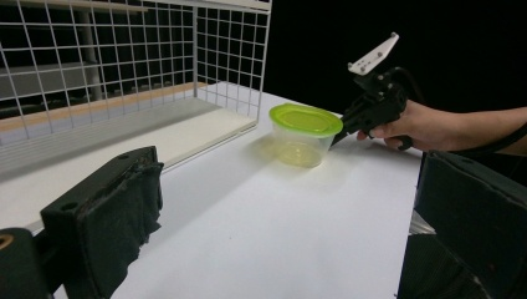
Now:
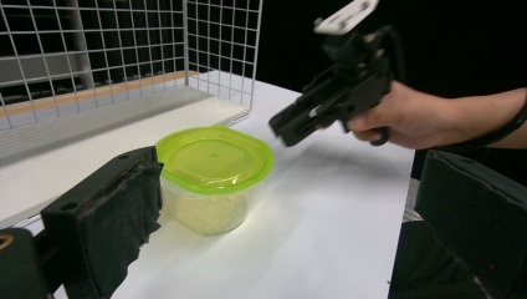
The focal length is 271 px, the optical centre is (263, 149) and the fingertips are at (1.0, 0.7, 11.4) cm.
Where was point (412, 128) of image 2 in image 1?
[424, 136]
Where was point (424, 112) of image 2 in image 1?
[432, 124]
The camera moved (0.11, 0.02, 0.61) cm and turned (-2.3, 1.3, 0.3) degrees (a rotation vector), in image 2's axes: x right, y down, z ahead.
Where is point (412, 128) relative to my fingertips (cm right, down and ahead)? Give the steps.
Same point in image 1: (424, 136)
Lens distortion: small
With the camera's turn undone = (424, 136) rotated by (2.3, -1.3, -0.3) degrees = (416, 124)
Disparity in x = 416 − 412 = 4 px, too small to triangulate
Depth ≈ 30.8 cm
Right of the camera = (x − centre x) × depth / focal length = (412 − 263) × 30.8 / 271 = 16.9 cm
Down from the camera = (y − centre y) × depth / focal length = (128 − 149) × 30.8 / 271 = -2.4 cm
From the fingertips = (right, down, depth) − fingertips = (16.9, -2.4, 30.8) − (1.0, 0.7, 11.4) = (15.9, -3.1, 19.4) cm
If I closed now, would that point be between the fingertips? no
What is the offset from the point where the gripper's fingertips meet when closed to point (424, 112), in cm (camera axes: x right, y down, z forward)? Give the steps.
Same point in image 1: (432, 124)
Lens distortion: small
With the camera's turn undone = (432, 124) rotated by (2.3, -1.3, -0.3) degrees = (424, 113)
Disparity in y = 113 − 112 = 1 px, too small to triangulate
Depth ≈ 29.7 cm
Right of the camera ≈ 17.8 cm
Down from the camera ≈ -4.1 cm
From the fingertips = (right, down, depth) − fingertips = (17.8, -4.1, 29.7) − (1.0, 0.7, 11.4) = (16.8, -4.8, 18.3) cm
If I closed now, would that point be between the fingertips? no
